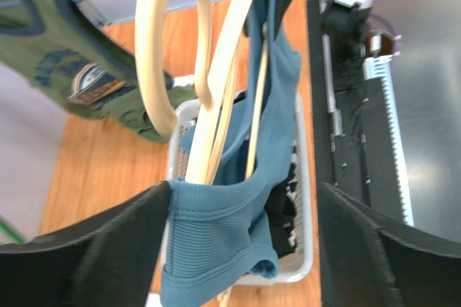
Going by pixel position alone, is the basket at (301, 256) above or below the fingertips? The basket at (301, 256) appears below the fingertips in the photo.
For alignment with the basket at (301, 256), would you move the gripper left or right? Confirmed: right.
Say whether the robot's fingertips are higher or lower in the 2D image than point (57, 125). In the 2D image, the robot's fingertips appear lower than point (57, 125).
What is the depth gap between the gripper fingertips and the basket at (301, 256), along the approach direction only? Approx. 7.9 cm.
